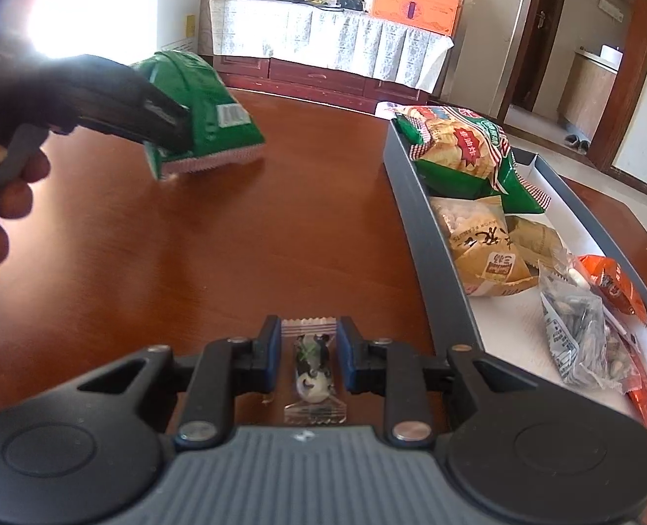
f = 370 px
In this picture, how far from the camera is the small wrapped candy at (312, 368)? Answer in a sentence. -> The depth is 12.9 cm.
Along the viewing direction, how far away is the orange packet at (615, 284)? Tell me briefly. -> Maybe 16.7 cm.
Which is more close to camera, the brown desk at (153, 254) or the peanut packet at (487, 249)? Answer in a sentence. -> The peanut packet is closer to the camera.
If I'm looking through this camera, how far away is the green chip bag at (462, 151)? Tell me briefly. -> Estimated at 22.6 cm.
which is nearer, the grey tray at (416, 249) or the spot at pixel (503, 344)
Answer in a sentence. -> The spot at pixel (503, 344) is nearer the lens.
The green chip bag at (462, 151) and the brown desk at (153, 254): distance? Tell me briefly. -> Roughly 21.1 cm in a straight line.
